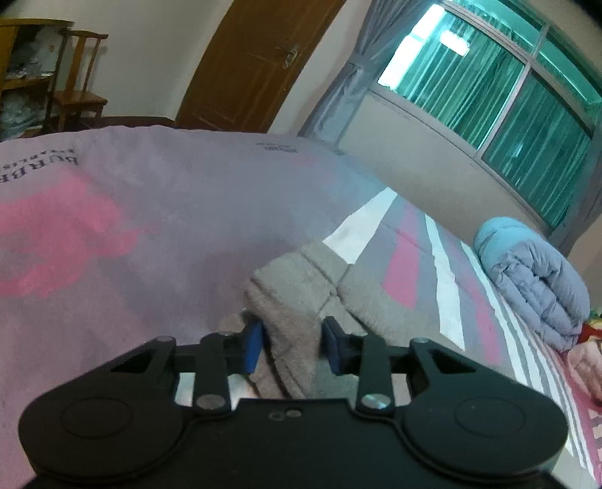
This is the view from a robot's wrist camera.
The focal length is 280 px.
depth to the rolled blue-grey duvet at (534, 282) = 659 mm
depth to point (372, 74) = 1229 mm
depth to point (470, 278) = 608 mm
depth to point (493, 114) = 1197 mm
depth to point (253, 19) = 1306 mm
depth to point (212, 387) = 67 mm
